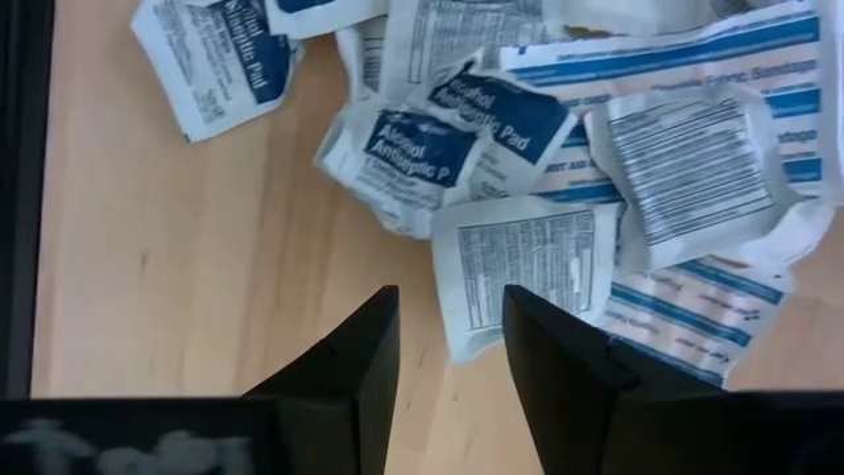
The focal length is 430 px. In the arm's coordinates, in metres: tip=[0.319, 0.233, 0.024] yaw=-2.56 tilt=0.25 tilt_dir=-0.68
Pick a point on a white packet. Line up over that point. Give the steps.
White packet: pixel (520, 269)
Spot straight below the gripper: (461, 292)
Error right in the image ≈ 0.017 m
Error up in the image ≈ 0.006 m
Image right, in the arm's axes = (cos(yaw), sin(yaw)) = (cos(-2.56), sin(-2.56)) = (-0.836, -0.549)
Image up, in the arm's axes = (-sin(yaw), cos(yaw)) = (0.549, -0.836)
Move = error right × image right + error up × image up = 0.017 × (-0.836, -0.549) + 0.006 × (0.549, -0.836) = (-0.011, -0.014) m
Goal = tip + move = (0.319, 0.233) + (-0.011, -0.014) = (0.308, 0.219) m
Length of the move = √((-0.011)² + (-0.014)²) = 0.018 m
Lined up already (within 0.02 m)? 0.018 < 0.02, so yes
